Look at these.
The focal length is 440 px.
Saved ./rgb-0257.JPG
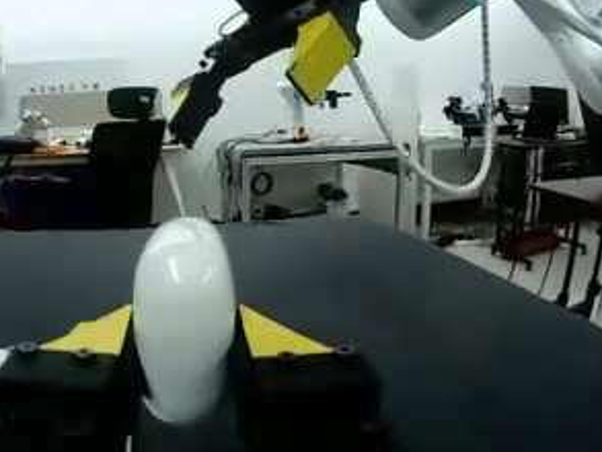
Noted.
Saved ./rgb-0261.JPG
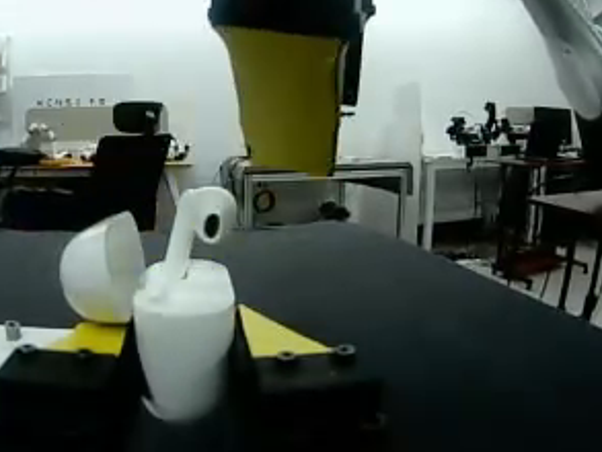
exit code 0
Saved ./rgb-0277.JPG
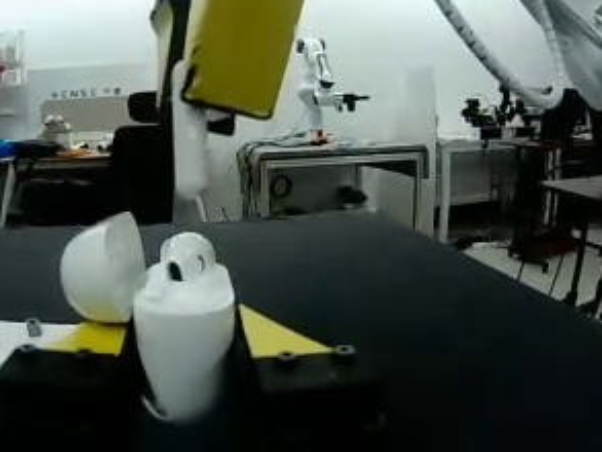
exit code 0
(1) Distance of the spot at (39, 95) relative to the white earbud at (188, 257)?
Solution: ~3.25 metres.
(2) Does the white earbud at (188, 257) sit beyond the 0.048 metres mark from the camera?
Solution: Yes.
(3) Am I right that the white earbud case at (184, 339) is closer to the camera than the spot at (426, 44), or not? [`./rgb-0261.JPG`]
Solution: Yes.
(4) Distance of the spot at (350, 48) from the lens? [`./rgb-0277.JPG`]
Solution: ~3.05 metres.
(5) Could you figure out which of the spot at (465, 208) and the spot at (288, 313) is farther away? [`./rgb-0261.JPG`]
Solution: The spot at (465, 208).
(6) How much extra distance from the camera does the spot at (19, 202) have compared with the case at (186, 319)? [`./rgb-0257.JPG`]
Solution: ~2.08 metres.
